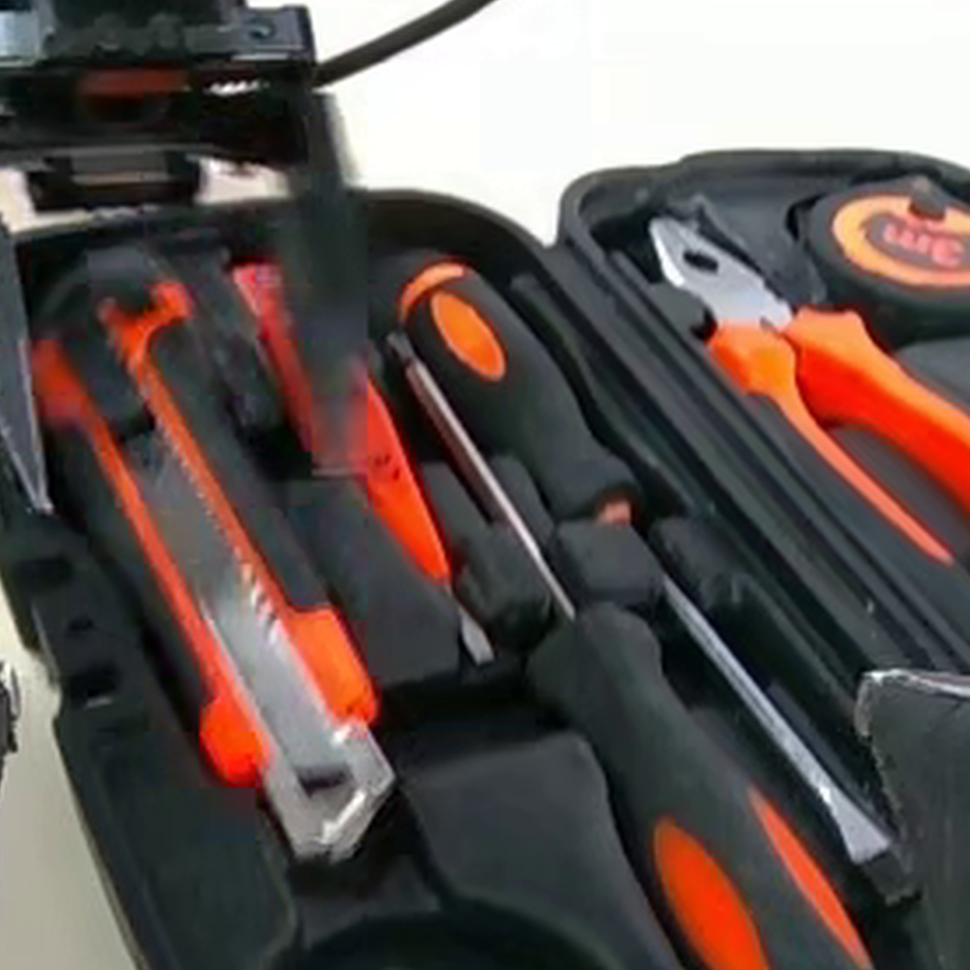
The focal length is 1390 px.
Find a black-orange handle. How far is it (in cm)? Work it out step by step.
Pixel: (737, 884)
Edge pixels: (652, 894), (781, 817)
Size in the image = sqrt((781 - 652)**2 + (894 - 817)**2) = 150 px
Actual size ~ 2.4 cm
Depth = focal length * actual size / size in the image = 1390 * 2.4 / 150 = 22.2 cm
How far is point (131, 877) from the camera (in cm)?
20.0
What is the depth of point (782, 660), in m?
0.251
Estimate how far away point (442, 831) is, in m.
0.214
